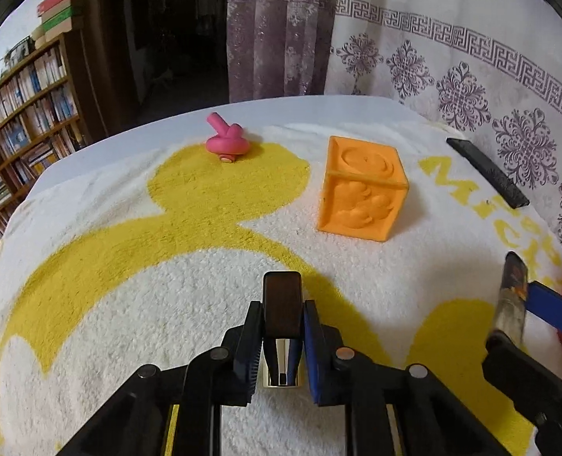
The image puts the orange cube @ (361, 193) at a depth of 0.144 meters.
A string stretched from the brown-and-gold lipstick @ (281, 310) to the yellow-and-white towel @ (123, 283) would measure 0.114 meters.
In this photo, of the brown-and-gold lipstick @ (281, 310) and the spot at (286, 92), the more distant one is the spot at (286, 92).
From where the picture was taken, the spot at (378, 68) is about 0.457 meters away.
Measured from the camera, the spot at (314, 197) sits behind the spot at (240, 286) by 0.057 meters.
Measured from the camera, the spot at (371, 62) is 0.448 meters away.
Judging by eye, the yellow-and-white towel @ (123, 283) is 0.138 meters from the camera.
